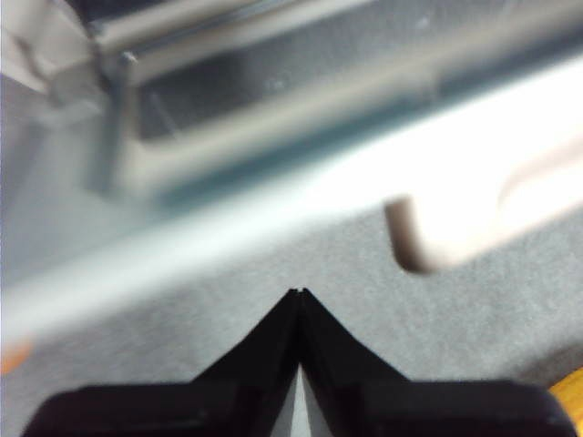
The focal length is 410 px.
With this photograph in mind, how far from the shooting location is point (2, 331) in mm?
218

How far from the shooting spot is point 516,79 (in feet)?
0.803

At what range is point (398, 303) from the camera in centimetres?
24.5

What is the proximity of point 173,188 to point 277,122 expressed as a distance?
68mm

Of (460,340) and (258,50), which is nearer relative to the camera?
(258,50)

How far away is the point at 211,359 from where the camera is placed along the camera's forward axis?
0.764 ft

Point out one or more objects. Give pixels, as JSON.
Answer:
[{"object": "door handle", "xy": [474, 219]}]

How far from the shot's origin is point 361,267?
0.241 meters

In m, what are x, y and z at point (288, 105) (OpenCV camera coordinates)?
(-0.006, -0.064, 0.231)

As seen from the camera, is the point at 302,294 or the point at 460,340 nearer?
the point at 302,294

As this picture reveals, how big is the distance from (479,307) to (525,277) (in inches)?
1.36

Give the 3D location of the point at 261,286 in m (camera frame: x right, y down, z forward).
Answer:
(-0.021, 0.038, 0.234)

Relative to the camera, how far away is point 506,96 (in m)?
0.244

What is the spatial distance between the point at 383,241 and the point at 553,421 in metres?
0.191

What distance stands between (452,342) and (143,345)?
180mm

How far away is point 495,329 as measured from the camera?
0.836ft

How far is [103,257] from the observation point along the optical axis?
22.3 centimetres

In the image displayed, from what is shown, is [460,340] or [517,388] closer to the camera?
[517,388]
